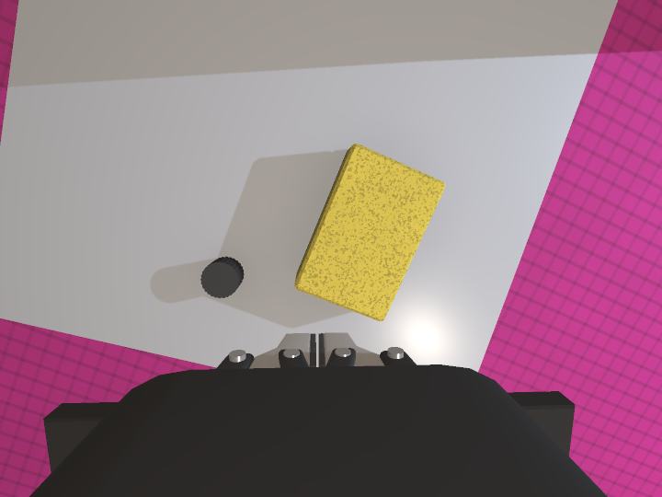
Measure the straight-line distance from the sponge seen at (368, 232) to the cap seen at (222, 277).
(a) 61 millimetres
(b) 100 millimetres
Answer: (b) 100 millimetres
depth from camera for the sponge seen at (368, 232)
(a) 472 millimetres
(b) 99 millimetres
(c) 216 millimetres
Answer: (c) 216 millimetres
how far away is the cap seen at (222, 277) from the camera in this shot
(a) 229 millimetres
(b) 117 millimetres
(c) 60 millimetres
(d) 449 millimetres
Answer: (a) 229 millimetres
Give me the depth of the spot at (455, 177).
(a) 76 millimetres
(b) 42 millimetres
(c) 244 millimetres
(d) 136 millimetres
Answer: (c) 244 millimetres
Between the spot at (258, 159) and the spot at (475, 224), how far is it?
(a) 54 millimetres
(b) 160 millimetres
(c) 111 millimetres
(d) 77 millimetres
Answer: (b) 160 millimetres
